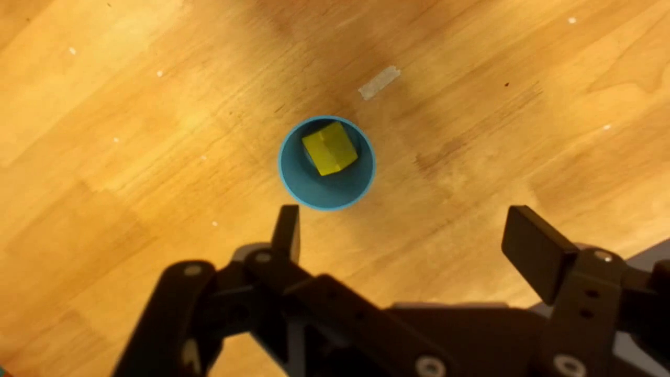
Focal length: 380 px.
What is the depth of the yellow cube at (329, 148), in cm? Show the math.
True size ≈ 4.3 cm
Opposite edges: (319, 129), (341, 170)
Size in pixels = √((341 − 319)² + (170 − 129)²) = 47 px
Distance from the camera = focal length × true size / size in pixels = 380 × 4.3 / 47 = 34.8 cm
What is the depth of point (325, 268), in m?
0.448
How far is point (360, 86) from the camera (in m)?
0.384
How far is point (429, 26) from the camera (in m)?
0.366
